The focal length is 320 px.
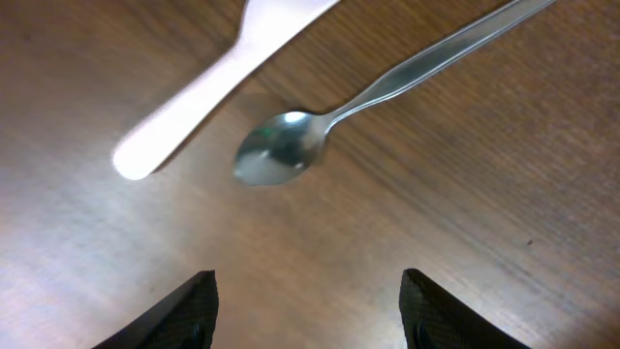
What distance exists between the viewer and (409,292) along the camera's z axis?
0.290 feet

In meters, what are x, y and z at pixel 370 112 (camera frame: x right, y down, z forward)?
(0.024, -0.025, 0.126)

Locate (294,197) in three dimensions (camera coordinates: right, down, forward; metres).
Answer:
(-0.008, 0.010, 0.148)

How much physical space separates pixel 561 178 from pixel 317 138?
0.095 metres

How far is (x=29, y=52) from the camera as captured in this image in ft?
0.515

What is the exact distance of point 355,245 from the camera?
0.148 meters

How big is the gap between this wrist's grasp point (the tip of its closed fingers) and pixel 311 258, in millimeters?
62

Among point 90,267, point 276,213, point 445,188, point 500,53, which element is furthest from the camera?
point 90,267

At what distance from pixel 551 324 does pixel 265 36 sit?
17.3 cm

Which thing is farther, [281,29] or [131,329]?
[281,29]

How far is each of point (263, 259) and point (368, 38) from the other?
0.116 m

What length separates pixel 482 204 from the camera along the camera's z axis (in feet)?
0.418

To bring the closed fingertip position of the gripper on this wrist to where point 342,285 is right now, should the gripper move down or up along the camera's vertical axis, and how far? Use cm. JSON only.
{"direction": "down", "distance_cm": 2.2}

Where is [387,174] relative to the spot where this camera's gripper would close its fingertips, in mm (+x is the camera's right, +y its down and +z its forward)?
(33, -34, 38)

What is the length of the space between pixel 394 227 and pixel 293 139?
0.060 m

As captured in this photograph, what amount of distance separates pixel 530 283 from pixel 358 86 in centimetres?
11.1

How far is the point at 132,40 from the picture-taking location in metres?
0.141

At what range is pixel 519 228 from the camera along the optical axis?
0.127 metres

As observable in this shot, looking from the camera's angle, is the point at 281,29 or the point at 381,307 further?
the point at 381,307

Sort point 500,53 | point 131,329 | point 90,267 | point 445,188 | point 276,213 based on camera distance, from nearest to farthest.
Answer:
point 131,329, point 500,53, point 445,188, point 276,213, point 90,267

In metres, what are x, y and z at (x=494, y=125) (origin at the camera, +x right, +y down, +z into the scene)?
(0.069, -0.019, 0.117)

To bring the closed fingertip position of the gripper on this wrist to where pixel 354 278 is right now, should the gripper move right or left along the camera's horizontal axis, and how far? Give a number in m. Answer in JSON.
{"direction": "right", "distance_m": 0.022}

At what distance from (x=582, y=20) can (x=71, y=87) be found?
0.217 m

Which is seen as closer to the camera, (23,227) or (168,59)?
(168,59)

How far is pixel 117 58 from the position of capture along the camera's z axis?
5.74 inches

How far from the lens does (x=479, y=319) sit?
2.49 inches

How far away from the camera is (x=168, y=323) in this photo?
0.065m
